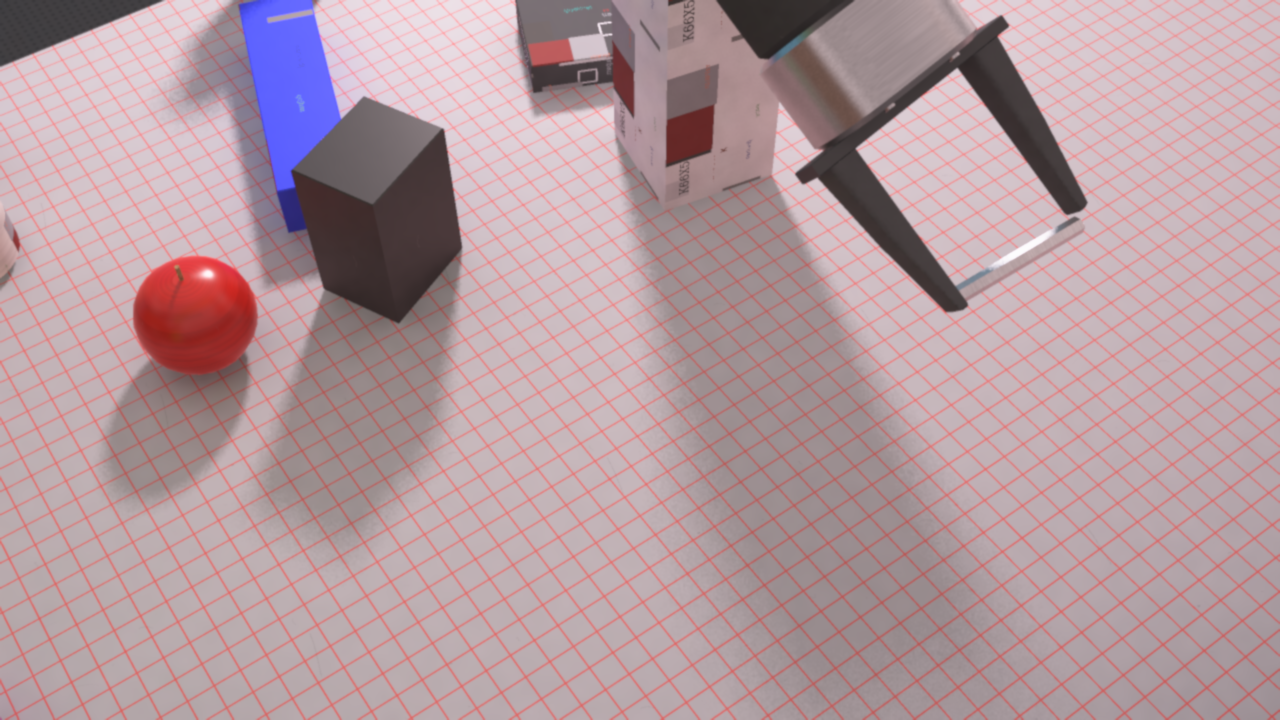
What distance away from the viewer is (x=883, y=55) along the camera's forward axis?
541 millimetres

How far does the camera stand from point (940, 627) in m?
0.709

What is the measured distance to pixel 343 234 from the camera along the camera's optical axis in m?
0.783

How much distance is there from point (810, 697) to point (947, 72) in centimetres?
30.2

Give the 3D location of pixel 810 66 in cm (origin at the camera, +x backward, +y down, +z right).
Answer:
(-54.3, -11.1, 6.4)

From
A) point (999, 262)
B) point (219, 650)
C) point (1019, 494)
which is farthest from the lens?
point (1019, 494)

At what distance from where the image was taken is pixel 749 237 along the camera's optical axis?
864 mm

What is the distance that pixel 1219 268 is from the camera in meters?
0.848

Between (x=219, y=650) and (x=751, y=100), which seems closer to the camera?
(x=219, y=650)

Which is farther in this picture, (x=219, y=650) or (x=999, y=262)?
(x=219, y=650)

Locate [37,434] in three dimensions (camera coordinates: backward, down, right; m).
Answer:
(-0.780, 0.040, -0.327)

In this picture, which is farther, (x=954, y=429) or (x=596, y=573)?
(x=954, y=429)

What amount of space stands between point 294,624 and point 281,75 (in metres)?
0.365

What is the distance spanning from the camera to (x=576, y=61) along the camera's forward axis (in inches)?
36.45

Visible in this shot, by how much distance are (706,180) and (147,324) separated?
0.333 metres

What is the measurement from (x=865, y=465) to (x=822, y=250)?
153mm

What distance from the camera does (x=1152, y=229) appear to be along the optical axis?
86.7 cm

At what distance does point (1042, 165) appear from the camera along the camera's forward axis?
0.582 meters

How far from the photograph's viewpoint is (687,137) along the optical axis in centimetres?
83.5

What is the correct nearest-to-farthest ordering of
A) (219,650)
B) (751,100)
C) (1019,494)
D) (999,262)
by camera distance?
(999,262), (219,650), (1019,494), (751,100)

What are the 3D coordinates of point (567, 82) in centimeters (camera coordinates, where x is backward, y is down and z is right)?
(-93.8, -18.1, -4.7)

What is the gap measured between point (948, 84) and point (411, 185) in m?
0.378

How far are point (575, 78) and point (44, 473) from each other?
0.405 metres
